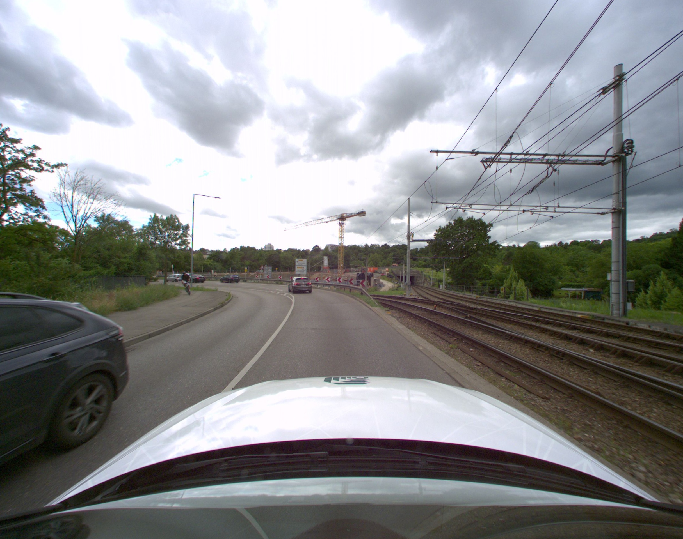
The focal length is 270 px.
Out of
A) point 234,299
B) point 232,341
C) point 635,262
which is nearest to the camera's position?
point 232,341

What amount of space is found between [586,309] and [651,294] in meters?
35.9

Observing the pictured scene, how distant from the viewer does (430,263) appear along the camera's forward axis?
256 feet

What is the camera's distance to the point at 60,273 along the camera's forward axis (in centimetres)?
1002

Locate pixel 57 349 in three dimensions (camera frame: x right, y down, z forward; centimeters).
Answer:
(-259, 72, 248)

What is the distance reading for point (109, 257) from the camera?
23.2 meters

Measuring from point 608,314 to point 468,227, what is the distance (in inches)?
2784

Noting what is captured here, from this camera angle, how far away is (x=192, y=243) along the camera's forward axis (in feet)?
105

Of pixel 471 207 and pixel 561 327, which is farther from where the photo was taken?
pixel 471 207

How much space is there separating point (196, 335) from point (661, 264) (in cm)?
7887

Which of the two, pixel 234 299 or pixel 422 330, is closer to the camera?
pixel 422 330

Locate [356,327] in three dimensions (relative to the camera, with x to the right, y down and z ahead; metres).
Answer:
(0.50, 1.84, 8.76)

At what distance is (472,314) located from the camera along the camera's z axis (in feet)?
44.9

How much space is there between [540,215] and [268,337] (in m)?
14.3

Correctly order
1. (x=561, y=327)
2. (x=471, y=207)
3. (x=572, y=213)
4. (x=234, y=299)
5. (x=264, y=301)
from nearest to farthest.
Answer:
(x=561, y=327) → (x=471, y=207) → (x=572, y=213) → (x=264, y=301) → (x=234, y=299)

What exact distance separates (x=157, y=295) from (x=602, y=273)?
243 feet

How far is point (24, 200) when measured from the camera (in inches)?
826

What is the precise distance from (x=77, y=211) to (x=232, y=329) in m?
22.0

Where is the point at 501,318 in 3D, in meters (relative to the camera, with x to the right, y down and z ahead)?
(6.69, 2.03, 11.28)

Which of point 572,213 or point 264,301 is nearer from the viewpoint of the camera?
point 572,213

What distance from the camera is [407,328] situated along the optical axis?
843 centimetres

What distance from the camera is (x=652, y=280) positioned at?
142ft

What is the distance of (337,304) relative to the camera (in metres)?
16.4
